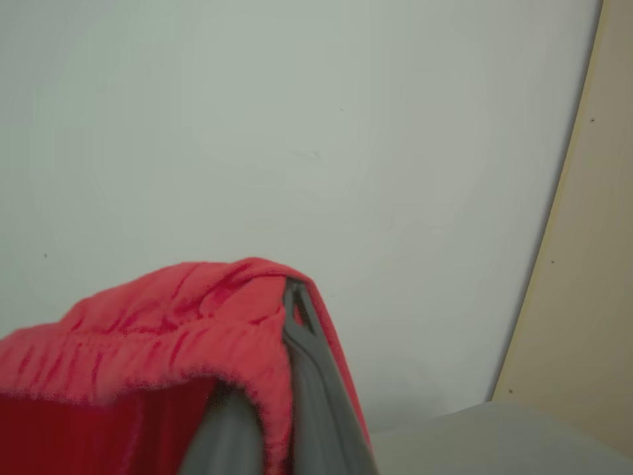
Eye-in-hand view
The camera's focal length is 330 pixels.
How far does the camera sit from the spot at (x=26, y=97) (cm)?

39.9cm.

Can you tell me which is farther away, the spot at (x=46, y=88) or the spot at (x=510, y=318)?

The spot at (x=510, y=318).

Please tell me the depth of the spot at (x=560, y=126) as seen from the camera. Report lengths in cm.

84.2cm.

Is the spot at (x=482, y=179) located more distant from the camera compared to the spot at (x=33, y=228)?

Yep.

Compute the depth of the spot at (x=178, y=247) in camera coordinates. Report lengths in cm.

52.6cm.

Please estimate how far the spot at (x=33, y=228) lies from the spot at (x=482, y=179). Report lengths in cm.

93.0cm.

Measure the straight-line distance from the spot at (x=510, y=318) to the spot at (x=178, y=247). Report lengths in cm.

87.9cm.

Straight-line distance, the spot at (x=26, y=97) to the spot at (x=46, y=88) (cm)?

2.9cm.

